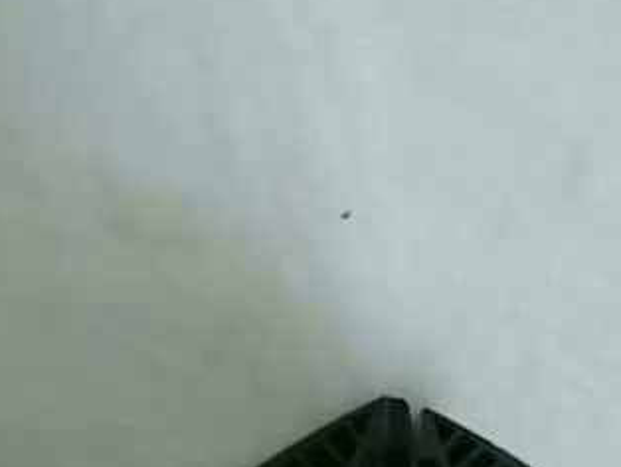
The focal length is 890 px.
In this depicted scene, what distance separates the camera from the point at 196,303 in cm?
12.0

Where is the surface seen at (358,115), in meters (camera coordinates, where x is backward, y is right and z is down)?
(-0.115, 0.006, -0.015)

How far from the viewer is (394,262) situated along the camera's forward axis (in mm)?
117

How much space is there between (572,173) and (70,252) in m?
0.07

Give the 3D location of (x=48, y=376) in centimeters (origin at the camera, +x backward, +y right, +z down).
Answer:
(-12.2, -3.4, 1.9)

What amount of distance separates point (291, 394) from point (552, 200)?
0.04 metres

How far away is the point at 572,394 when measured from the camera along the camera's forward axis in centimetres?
11.8

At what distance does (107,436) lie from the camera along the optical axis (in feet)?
0.40

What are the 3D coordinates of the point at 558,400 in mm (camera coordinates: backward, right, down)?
(-118, 34, 23)

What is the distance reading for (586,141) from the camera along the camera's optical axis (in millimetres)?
113

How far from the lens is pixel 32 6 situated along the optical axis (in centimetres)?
11.6

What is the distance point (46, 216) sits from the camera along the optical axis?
119mm

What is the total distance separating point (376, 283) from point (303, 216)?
0.01 m

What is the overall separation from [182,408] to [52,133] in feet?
0.13

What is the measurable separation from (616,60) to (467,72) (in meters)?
0.02

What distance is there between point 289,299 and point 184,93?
2.9cm

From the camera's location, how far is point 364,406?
0.388ft

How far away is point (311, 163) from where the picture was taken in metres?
0.12
